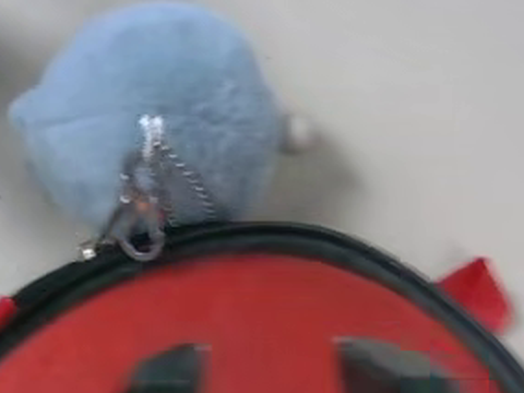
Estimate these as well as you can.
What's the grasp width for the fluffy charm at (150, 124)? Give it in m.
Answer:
Roughly 0.077 meters
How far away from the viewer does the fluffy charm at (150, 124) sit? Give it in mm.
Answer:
Roughly 211 millimeters
